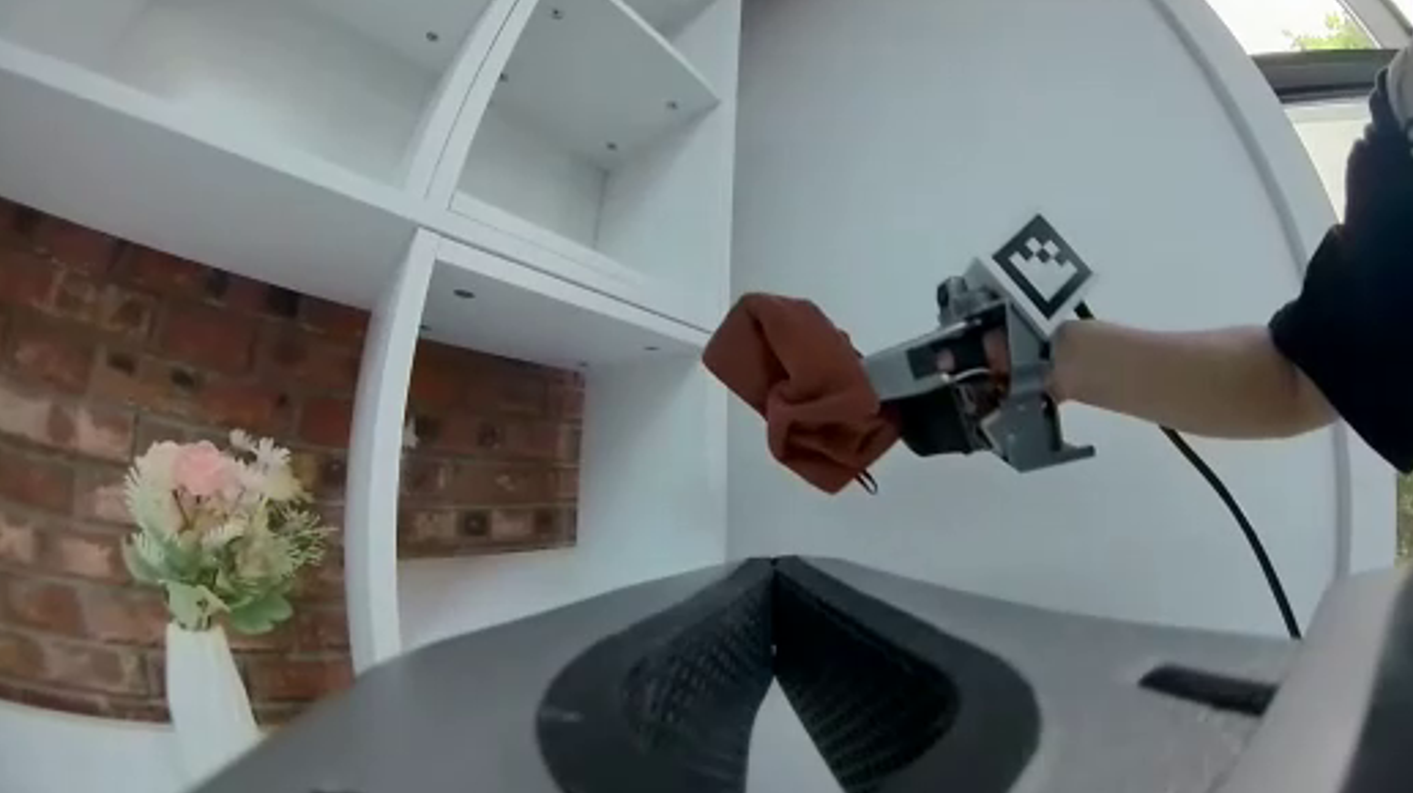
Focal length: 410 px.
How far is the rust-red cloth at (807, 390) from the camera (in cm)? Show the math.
Actual span ≈ 6.9 cm
Opposite edges: (766, 421), (858, 353)
Apparent span = √((858 - 766)² + (421 - 353)²) = 114 px
Depth = focal length · actual span / apparent span = 410 · 6.9 / 114 = 24.8 cm
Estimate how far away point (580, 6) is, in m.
0.343
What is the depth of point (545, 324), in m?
0.340
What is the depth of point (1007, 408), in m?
0.236
